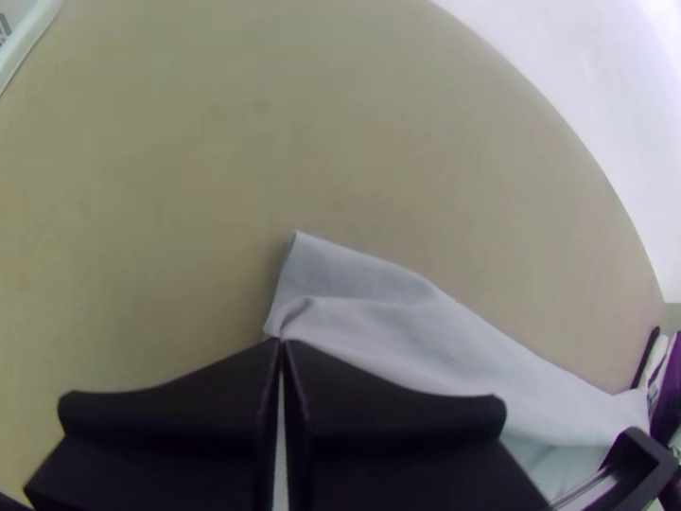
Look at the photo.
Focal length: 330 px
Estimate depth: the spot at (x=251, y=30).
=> It's 6.2 in away.
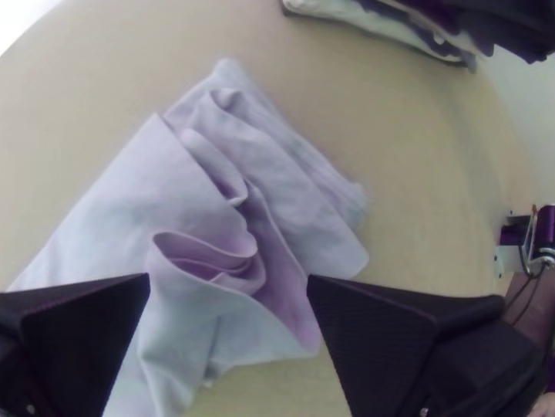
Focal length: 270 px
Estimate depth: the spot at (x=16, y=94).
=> It's 6.1 in away.
